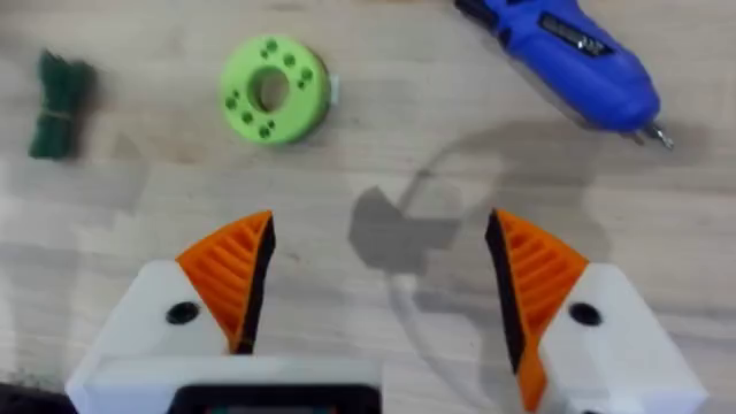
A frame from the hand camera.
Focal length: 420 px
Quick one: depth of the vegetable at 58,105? Roughly 382 mm.
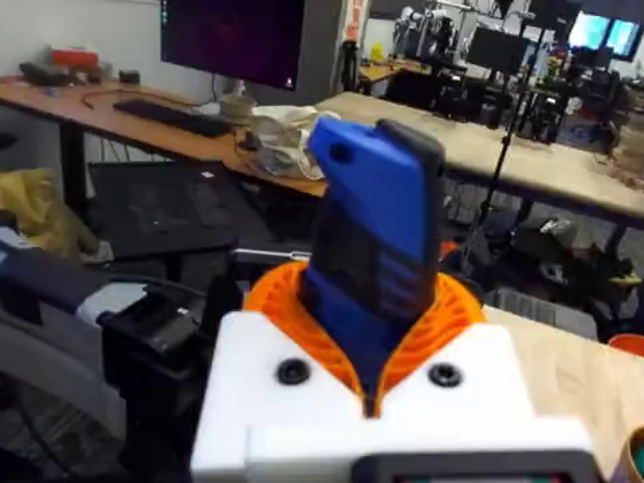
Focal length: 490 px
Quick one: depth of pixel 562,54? Roughly 4389 mm.
